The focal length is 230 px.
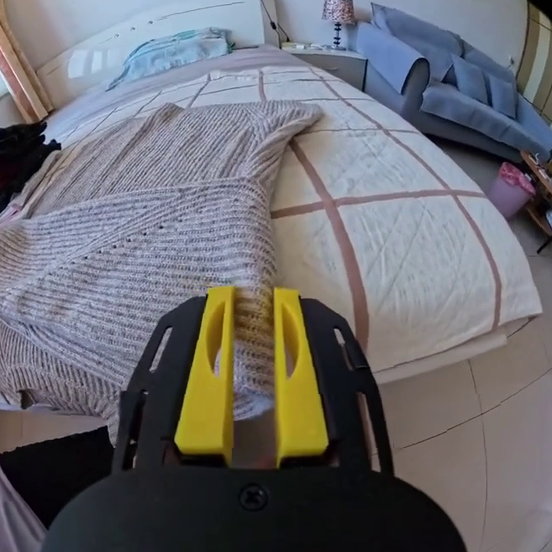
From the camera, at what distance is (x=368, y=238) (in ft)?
0.72

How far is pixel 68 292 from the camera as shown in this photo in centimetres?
17.4

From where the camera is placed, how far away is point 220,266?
0.18m

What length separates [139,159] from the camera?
0.33 metres

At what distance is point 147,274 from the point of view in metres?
0.18

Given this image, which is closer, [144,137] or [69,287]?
[69,287]

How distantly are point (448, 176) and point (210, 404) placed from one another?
0.41 meters

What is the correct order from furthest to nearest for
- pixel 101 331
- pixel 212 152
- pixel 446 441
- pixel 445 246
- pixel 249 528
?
1. pixel 446 441
2. pixel 212 152
3. pixel 445 246
4. pixel 101 331
5. pixel 249 528

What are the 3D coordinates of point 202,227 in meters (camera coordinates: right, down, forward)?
(-0.063, -0.044, 0.199)

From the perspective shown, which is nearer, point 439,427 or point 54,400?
point 54,400

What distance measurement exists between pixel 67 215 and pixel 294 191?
27.5cm

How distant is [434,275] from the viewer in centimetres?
20.2

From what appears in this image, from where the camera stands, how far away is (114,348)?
0.516 ft

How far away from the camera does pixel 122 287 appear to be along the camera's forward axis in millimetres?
173

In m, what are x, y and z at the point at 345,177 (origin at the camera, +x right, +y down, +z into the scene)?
(0.085, -0.122, 0.274)

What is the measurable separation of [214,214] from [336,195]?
13.5 cm

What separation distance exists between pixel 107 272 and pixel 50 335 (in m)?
0.10

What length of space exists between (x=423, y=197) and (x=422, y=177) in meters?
0.05

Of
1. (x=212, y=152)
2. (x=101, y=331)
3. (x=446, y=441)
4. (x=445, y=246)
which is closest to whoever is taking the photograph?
(x=101, y=331)

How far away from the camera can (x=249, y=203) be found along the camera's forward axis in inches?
8.03

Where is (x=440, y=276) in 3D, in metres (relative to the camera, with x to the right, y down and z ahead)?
(0.162, -0.006, 0.201)

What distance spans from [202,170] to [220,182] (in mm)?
99

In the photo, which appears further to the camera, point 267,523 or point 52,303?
point 52,303
